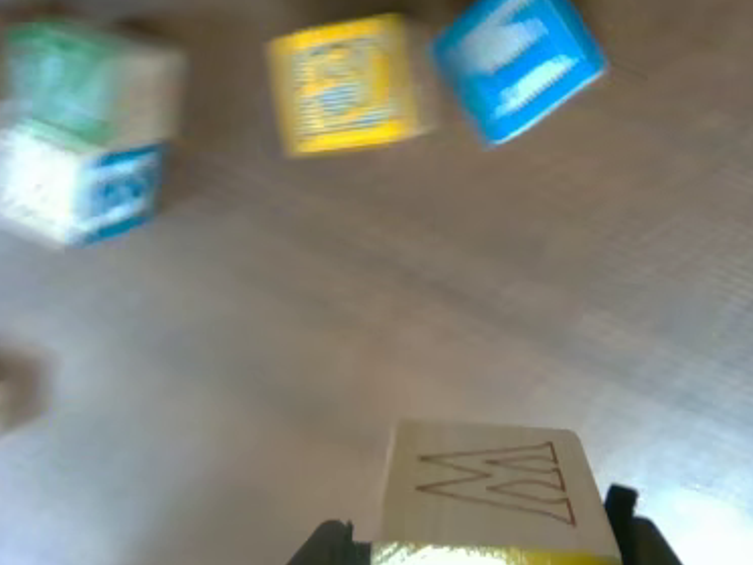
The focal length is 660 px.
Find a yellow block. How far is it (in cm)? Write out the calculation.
Pixel: (343, 69)
Opposite edges: (333, 24), (355, 145)
Span in pixels = √((355 - 333)² + (145 - 24)²) = 123 px
Real span ≈ 3.1 cm
Depth = focal length · real span / span in pixels = 660 · 3.1 / 123 = 16.6 cm
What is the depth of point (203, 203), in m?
0.229
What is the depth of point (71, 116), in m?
0.195
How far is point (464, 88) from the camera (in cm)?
16.8
